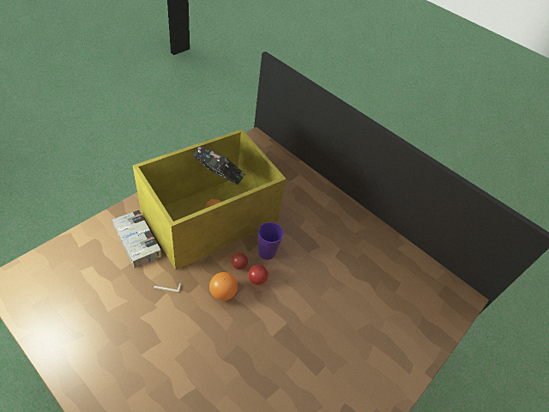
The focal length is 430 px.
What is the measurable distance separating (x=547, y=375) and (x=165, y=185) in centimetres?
209.5

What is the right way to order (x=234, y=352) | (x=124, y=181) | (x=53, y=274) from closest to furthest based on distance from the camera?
(x=234, y=352)
(x=53, y=274)
(x=124, y=181)

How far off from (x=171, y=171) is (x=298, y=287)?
544 mm

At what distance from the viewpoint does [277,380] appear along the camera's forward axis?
1143 mm

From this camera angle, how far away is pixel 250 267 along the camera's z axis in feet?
4.46

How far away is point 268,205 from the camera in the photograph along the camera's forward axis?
4.502 ft

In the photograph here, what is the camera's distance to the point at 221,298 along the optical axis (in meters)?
1.23

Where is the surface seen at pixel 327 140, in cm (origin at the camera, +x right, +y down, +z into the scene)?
(18.9, -23.5, 154.6)

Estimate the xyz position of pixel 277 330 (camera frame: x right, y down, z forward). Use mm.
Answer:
(9, 355, 1235)

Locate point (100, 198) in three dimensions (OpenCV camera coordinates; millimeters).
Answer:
(-1025, -43, 2547)

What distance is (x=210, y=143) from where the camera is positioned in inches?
54.75

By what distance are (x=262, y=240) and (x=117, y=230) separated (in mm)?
455

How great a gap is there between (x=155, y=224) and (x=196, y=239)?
0.15 metres

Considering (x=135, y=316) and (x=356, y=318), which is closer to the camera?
(x=135, y=316)

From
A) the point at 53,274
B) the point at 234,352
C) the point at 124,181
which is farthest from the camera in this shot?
the point at 124,181

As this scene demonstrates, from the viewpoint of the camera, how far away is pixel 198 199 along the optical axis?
1.51 m

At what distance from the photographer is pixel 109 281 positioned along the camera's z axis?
127.1 centimetres

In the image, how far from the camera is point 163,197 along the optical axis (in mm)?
1442

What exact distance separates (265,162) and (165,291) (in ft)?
1.63

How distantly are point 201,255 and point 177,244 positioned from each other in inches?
5.33

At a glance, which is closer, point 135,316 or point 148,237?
point 135,316

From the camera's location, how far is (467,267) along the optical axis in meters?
1.38

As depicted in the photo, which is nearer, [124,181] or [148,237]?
[148,237]
